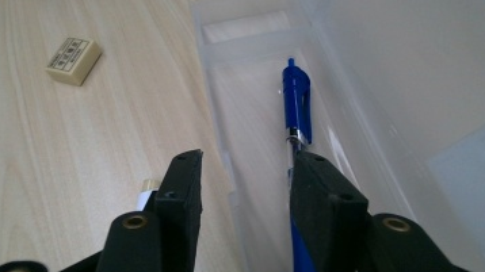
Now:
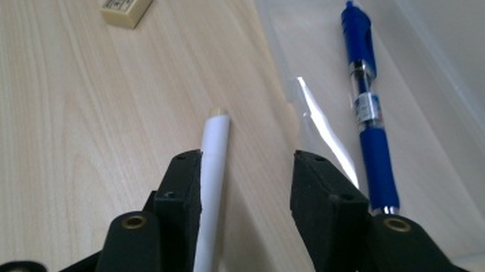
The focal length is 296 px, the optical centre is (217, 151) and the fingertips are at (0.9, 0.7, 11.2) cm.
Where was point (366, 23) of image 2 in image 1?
[305, 84]
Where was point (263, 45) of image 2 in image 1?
[204, 102]
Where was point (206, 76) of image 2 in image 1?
[147, 139]
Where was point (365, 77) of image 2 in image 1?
[299, 146]
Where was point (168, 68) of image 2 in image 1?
[110, 129]
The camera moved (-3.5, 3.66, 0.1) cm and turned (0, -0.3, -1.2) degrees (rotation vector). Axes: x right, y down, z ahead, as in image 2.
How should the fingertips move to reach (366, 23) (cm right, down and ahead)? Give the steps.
Match in image 1: (305, 84)
Lens distortion: small
Without the rotation = (305, 84) rotated by (0, 0.3, 1.2) degrees = (308, 86)
Shift in y = 86 - 23 = 63 px
Pixels from centre = 86 - 151 = -65 px
Depth = (focal length · move down - pixels from centre · move ahead) / shift = (296 · 3.66 - (-65) · 0.1) / 63 = (1083.36 - (-6.5)) / 63 = 1089.86 / 63 = 17.3 cm
Right of the camera ≈ 8.8 cm
Down from the camera ≈ -7.6 cm
Offset = (right, down, depth) - fingertips = (8.8, -7.6, 17.3) - (0.9, 0.7, 11.2) = (7.9, -8.3, 6.1) cm
If I closed now, would that point be between the fingertips? no
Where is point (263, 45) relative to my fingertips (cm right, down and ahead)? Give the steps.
Match in image 1: (204, 102)
Lens distortion: small
Without the rotation = (204, 102) rotated by (0, 0.3, 1.2) degrees = (207, 102)
Shift in y = 102 - 45 = 57 px
Pixels from centre = 102 - 151 = -49 px
Depth = (focal length · move down - pixels from centre · move ahead) / shift = (296 · 3.66 - (-49) · 0.1) / 57 = (1083.36 - (-4.9)) / 57 = 1088.26 / 57 = 19.1 cm
Right of the camera = (x - centre x) · depth / focal length = (263 - 217) · 19.1 / 296 = 3.0 cm
Down from the camera = (y - centre y) · depth / focal length = (45 - 151) · 19.1 / 296 = -6.8 cm
Offset = (right, down, depth) - fingertips = (3.0, -6.8, 19.1) - (0.9, 0.7, 11.2) = (2.1, -7.5, 7.9) cm
If I closed now, would that point be between the fingertips? no
